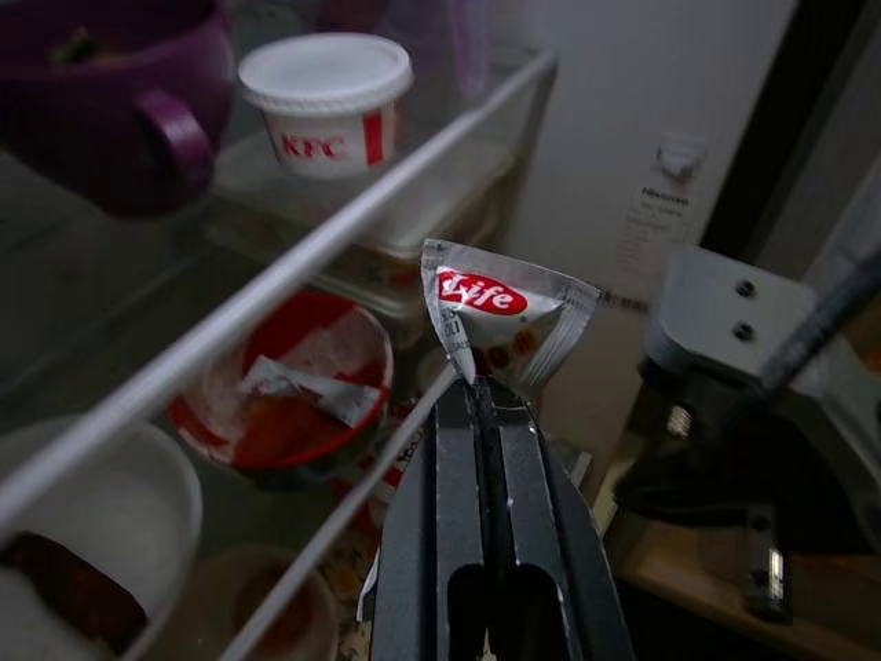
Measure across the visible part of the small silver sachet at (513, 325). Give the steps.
Real span ≈ 3.5 cm
Endpoints: (426, 299), (576, 345)
Span in the image = √((576 - 426)² + (345 - 299)²) = 157 px
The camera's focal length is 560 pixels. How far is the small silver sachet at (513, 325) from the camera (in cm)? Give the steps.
Distance from the camera = focal length · real span / span in the image = 560 · 3.5 / 157 = 12.5 cm
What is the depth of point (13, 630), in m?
0.205
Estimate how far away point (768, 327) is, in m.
0.139
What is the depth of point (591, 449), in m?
0.508
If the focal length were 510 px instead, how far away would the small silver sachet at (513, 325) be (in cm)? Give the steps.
Distance from the camera = focal length · real span / span in the image = 510 · 3.5 / 157 = 11.4 cm
